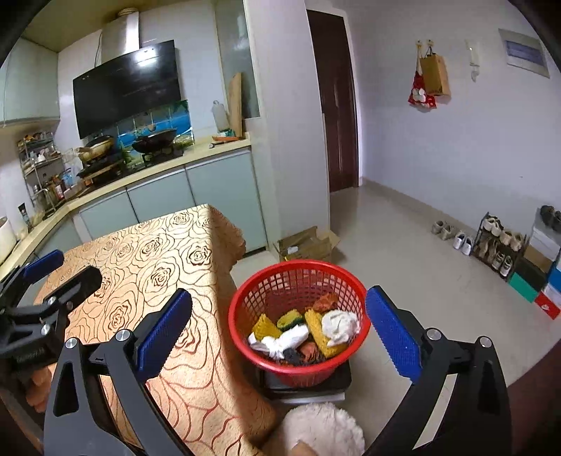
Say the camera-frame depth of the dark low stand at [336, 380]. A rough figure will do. 0.34 meters
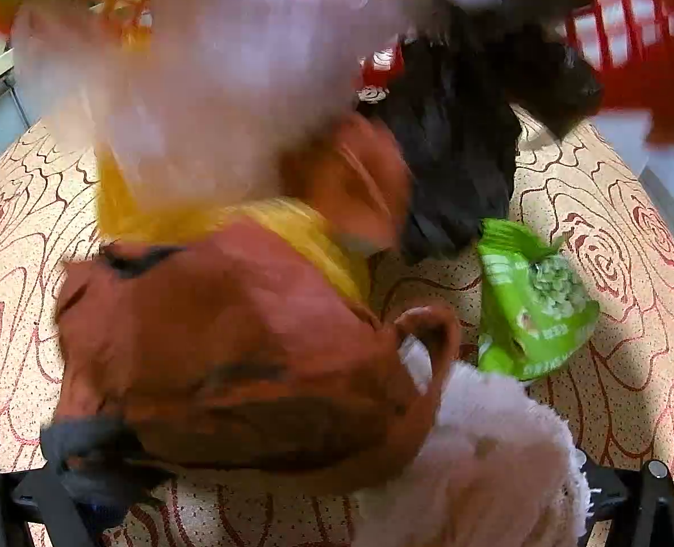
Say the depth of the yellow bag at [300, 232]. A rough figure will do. 0.09 meters
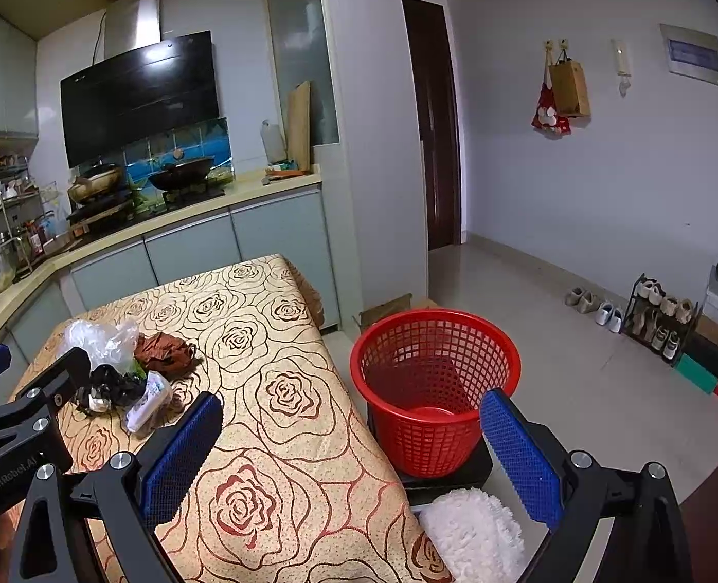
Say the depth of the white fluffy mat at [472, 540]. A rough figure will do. 0.25 meters
